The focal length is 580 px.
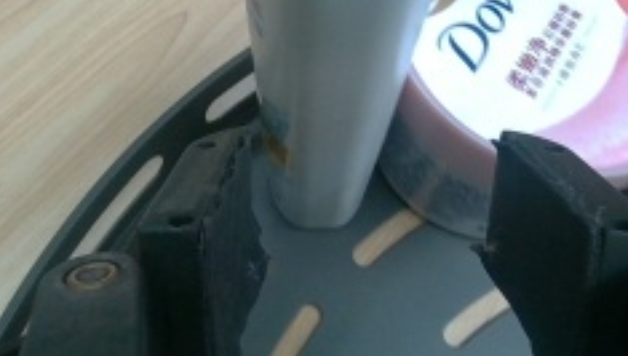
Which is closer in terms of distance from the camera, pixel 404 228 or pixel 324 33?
pixel 324 33

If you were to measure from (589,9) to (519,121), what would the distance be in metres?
0.042

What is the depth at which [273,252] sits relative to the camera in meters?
0.205

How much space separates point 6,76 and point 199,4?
0.081 m

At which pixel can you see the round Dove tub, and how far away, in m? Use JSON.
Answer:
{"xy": [586, 38], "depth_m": 0.155}

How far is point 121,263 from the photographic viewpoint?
73mm

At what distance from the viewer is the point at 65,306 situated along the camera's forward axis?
0.066 m

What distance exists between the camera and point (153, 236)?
0.245 feet

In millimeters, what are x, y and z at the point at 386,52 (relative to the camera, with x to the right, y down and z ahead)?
(13, -22, 103)

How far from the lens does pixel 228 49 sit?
23.4cm

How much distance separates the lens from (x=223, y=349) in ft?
0.267

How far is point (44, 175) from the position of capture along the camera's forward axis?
21.4 centimetres

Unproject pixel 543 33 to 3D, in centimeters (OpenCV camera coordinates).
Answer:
(6.2, -3.9, 15.4)

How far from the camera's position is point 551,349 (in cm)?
8.5

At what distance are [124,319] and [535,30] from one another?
0.134 metres

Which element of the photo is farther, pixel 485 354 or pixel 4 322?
pixel 485 354

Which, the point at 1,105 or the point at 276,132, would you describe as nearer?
the point at 276,132

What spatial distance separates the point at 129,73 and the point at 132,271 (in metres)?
0.173
